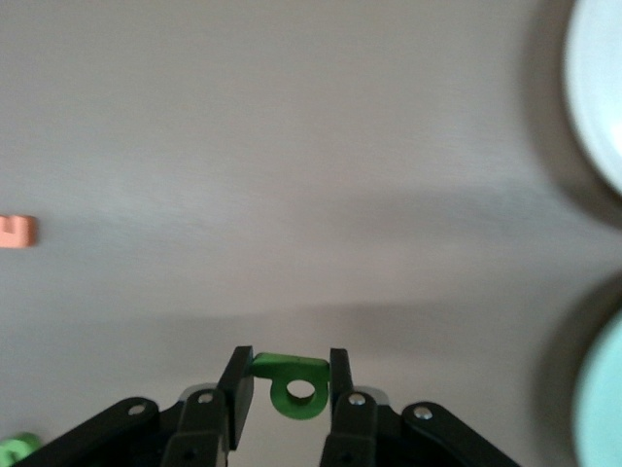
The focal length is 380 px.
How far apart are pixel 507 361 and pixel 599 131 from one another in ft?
0.494

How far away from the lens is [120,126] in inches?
9.20

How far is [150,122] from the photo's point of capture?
0.233m

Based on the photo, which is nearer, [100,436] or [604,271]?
[100,436]

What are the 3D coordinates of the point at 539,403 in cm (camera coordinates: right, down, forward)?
(14.9, 10.9, 24.6)

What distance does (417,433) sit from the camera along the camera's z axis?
0.102 meters

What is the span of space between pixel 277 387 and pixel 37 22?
0.258m

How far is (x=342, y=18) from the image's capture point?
8.95 inches

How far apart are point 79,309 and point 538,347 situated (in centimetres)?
30.1

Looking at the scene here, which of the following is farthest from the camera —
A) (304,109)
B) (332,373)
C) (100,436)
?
(304,109)

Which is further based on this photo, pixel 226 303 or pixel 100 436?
pixel 226 303

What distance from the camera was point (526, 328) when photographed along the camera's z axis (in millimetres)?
242

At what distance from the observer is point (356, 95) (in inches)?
9.10

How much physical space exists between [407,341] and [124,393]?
19.0 cm

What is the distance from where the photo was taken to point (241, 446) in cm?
25.0

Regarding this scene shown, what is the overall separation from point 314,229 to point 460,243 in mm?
93

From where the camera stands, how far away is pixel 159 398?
248 mm

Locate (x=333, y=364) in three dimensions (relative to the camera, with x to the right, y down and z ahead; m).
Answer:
(0.008, 0.048, 0.144)

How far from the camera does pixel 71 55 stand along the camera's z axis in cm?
23.0

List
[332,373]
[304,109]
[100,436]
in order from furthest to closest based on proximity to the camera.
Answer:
[304,109]
[332,373]
[100,436]

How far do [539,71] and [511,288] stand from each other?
0.136 metres

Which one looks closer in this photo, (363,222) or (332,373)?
(332,373)

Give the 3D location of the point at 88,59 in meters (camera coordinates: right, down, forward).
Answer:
(-0.139, -0.110, 0.230)
